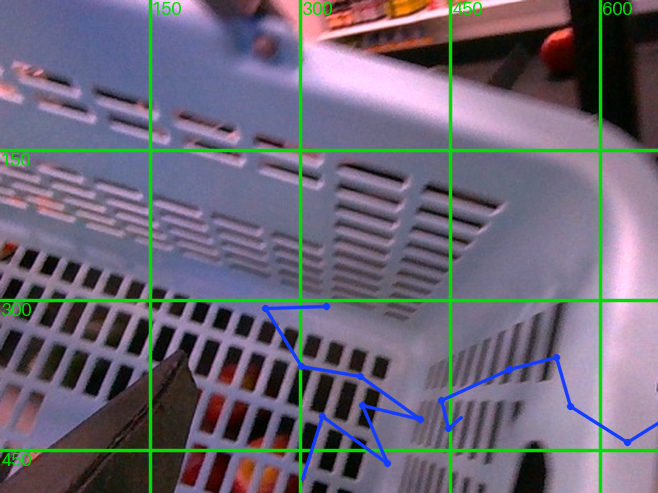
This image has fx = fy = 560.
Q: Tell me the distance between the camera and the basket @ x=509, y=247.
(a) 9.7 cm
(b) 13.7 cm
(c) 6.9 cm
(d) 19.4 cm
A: (d)
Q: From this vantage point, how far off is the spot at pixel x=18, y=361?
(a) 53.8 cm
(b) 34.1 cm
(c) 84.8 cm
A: (b)
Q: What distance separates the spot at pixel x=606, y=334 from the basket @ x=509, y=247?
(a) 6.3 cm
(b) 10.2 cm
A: (a)
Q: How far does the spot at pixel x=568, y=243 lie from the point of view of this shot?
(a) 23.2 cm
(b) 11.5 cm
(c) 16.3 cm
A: (c)
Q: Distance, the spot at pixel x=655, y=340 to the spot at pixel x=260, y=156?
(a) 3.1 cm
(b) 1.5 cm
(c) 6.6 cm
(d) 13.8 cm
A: (d)
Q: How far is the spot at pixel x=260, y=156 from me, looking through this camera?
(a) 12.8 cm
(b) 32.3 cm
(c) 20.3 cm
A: (c)
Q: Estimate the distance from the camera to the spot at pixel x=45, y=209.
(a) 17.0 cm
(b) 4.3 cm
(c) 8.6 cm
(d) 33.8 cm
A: (d)
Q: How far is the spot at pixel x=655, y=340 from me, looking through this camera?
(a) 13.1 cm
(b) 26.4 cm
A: (a)
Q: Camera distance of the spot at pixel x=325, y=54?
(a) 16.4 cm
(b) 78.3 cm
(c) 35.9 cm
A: (a)
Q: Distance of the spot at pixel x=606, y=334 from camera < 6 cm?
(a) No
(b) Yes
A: (a)
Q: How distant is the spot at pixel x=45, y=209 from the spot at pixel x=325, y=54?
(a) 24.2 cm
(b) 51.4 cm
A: (a)
